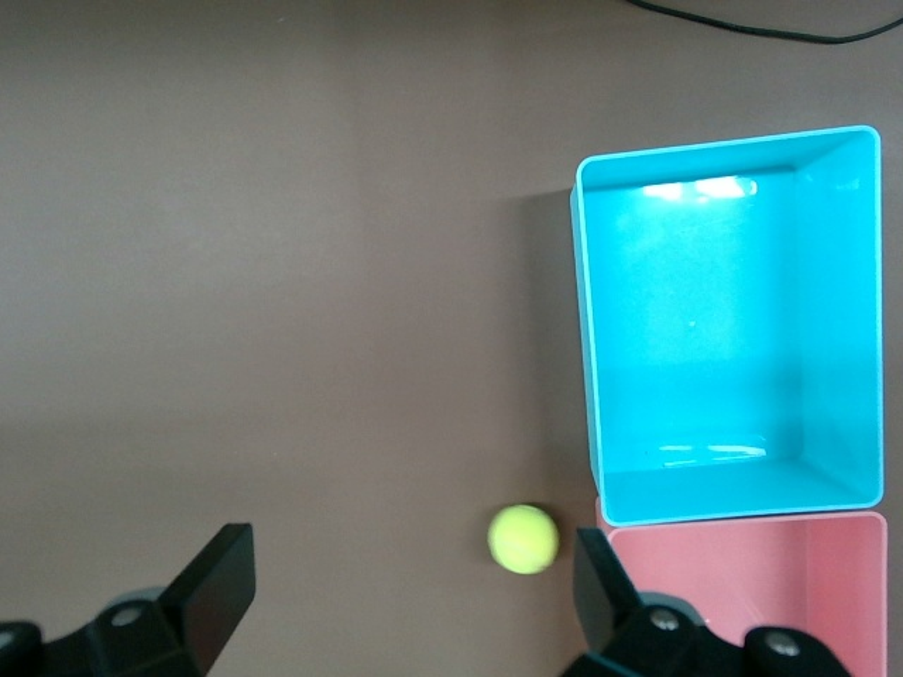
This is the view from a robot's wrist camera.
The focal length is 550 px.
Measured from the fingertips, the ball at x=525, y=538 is 0.414 m away.
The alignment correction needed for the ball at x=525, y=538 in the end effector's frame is 0.085 m to the right and 0.181 m down.
